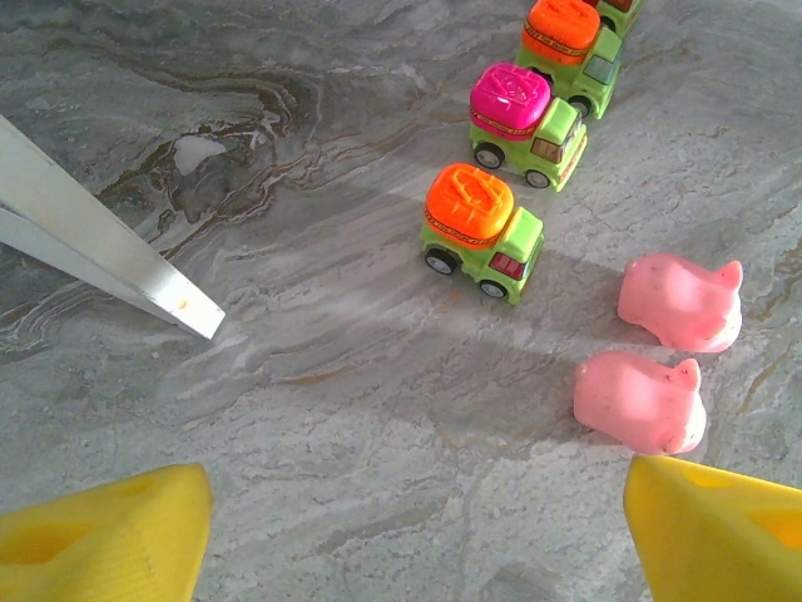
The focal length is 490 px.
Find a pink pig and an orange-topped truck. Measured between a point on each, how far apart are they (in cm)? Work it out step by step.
Pink pig: pixel (644, 401), depth: about 16.0 cm
Orange-topped truck: pixel (474, 231), depth: about 17.0 cm
Offset in the image plane: about 7.9 cm
Depth offset = 17.0 - 16.0 = 1.0 cm
Total distance = sqrt(offset in the image plane^2 + depth offset^2) = sqrt(7.9^2 + 1.0^2) = 8.0 cm
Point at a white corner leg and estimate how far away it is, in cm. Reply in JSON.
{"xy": [63, 226], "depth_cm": 10.1}
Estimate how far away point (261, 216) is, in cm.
20.4
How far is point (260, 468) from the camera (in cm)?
17.3
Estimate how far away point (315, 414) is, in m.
0.179
